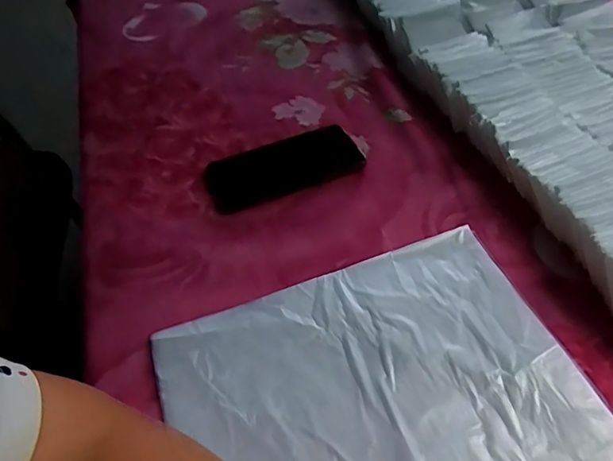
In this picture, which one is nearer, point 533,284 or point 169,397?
point 169,397

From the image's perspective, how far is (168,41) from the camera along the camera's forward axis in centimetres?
66.5

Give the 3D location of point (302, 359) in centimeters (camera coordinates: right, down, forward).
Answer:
(-0.3, 10.5, 40.1)

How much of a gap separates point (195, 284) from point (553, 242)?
33.5 centimetres

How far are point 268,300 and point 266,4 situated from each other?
436 millimetres

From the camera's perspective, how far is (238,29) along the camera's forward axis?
65.4 cm

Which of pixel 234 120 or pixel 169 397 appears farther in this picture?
pixel 234 120

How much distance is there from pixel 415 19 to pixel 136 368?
51.0 cm

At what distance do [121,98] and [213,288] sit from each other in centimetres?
33.1

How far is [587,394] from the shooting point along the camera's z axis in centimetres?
36.6

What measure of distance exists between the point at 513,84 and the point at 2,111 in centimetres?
89.7

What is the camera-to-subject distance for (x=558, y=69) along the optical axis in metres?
0.55

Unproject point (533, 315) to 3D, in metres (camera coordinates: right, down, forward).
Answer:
(0.191, 0.071, 0.411)

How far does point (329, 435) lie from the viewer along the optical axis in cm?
36.0

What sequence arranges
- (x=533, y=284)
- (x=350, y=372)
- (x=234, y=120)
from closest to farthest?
1. (x=350, y=372)
2. (x=533, y=284)
3. (x=234, y=120)

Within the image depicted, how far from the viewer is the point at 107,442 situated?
238 mm

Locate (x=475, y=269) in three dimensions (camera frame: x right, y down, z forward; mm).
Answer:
(152, 35, 442)

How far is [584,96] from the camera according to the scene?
1.738 feet

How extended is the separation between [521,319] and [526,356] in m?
0.03

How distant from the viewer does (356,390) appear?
38.3 centimetres

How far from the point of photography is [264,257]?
464 millimetres

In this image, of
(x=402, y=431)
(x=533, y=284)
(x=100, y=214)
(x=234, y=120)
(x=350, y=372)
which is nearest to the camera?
(x=402, y=431)

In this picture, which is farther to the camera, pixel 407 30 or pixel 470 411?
pixel 407 30
